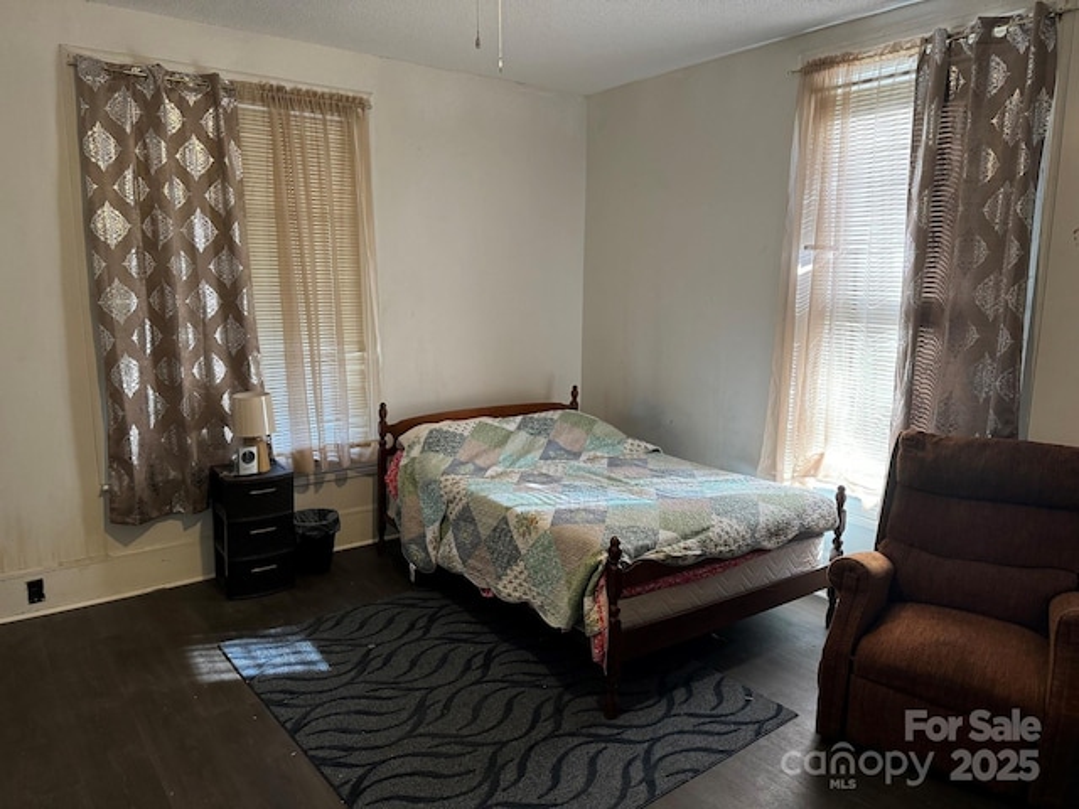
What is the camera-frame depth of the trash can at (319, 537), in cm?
389.3
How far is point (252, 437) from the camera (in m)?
3.548
